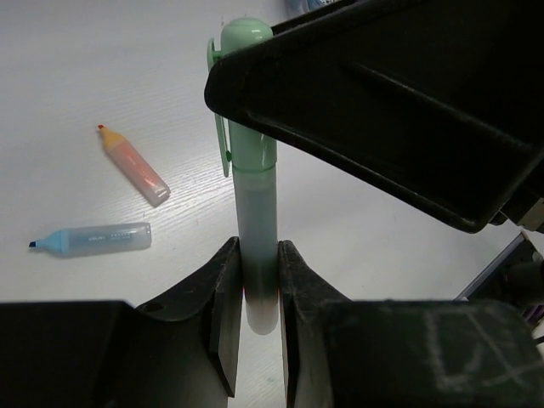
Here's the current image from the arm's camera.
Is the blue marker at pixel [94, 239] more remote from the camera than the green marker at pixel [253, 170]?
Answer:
Yes
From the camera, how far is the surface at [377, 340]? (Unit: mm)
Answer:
About 32 mm from the camera.
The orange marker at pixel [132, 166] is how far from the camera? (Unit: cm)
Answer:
Estimated at 34.2 cm.
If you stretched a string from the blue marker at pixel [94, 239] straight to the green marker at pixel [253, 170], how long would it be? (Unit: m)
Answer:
Somewhere around 0.262 m.
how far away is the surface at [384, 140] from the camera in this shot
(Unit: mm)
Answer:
Around 81 mm.
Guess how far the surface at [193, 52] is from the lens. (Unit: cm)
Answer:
43.3 cm, roughly.
